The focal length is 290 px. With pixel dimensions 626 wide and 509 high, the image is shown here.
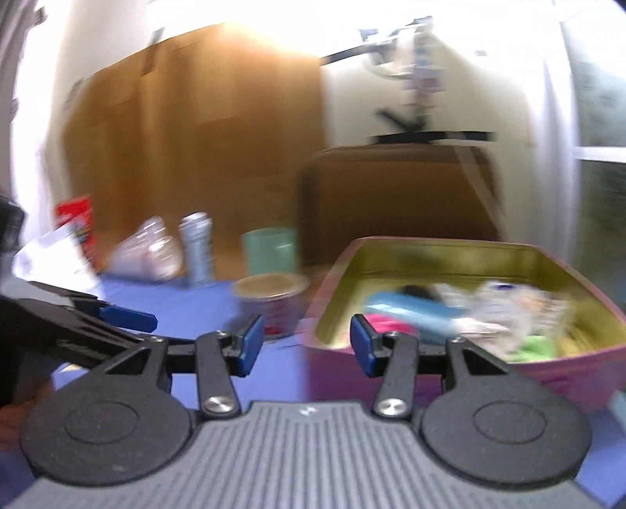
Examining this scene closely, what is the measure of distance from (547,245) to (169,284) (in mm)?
734

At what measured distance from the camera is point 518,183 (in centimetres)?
43.1

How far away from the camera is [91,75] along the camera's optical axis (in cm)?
54.1

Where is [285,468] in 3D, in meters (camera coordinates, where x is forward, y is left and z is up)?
(0.040, 0.003, -0.037)

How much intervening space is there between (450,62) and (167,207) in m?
0.644

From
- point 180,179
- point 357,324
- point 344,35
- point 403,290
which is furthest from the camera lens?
point 180,179

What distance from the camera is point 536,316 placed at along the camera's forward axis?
0.723ft

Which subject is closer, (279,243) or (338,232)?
(279,243)

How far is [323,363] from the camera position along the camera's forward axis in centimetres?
17.7

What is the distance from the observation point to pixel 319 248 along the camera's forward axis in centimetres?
50.5

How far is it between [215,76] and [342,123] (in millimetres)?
272

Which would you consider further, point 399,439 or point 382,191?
point 382,191

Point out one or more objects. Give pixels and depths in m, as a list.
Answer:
- pink cloth [387, 323]: 0.239 m
- red box [76, 215]: 0.500 m
- pink tin [430, 244]: 0.420 m
- light blue roll [411, 313]: 0.267 m
- green cloth [536, 347]: 0.194 m

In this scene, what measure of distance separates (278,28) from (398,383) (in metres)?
0.596

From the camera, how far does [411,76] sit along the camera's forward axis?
1.199 ft

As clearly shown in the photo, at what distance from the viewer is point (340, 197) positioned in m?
0.477

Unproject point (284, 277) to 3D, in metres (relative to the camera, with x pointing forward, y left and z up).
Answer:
(0.364, 0.026, -0.031)

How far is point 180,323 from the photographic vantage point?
0.358 m
